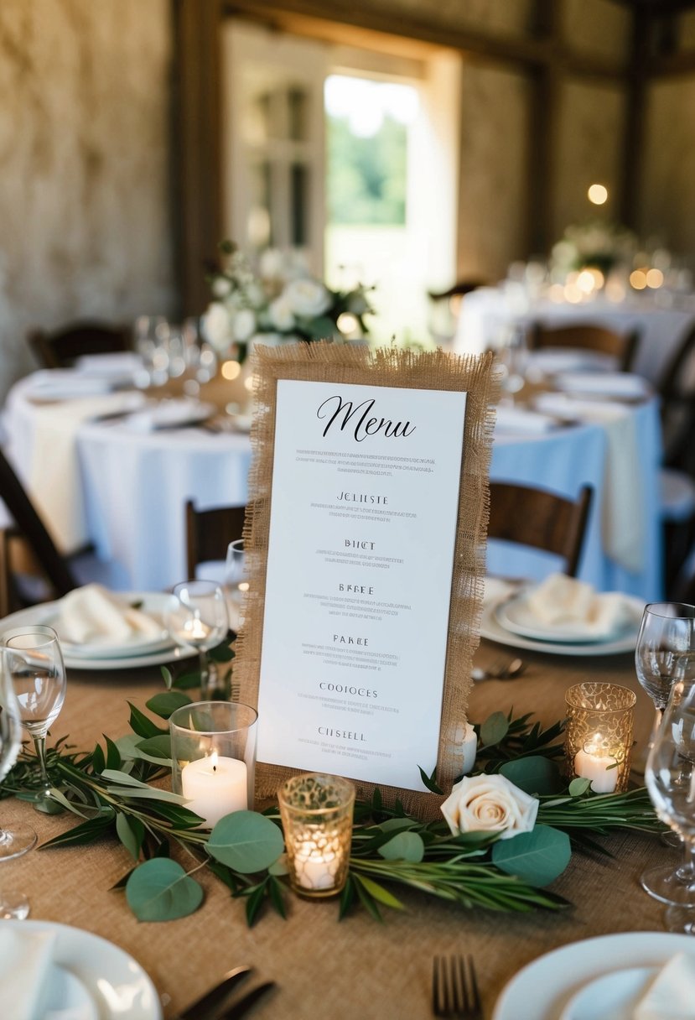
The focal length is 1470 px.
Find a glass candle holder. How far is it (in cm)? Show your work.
Pixel: (214, 757)
Edges: (212, 702), (215, 824)
Apparent size = sqrt((215 - 212)^2 + (824 - 702)^2) = 122 px
True size ≈ 9.3 cm
Distance = focal length * true size / apparent size = 1470 * 9.3 / 122 = 112.1 cm
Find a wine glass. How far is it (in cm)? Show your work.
Pixel: (198, 621)
Edges: (193, 580), (206, 699)
Apparent size = sqrt((206 - 193)^2 + (699 - 580)^2) = 120 px
True size ≈ 11.3 cm
Distance = focal length * true size / apparent size = 1470 * 11.3 / 120 = 138.4 cm
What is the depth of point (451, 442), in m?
1.108
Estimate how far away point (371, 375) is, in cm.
113.7
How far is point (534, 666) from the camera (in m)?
1.453
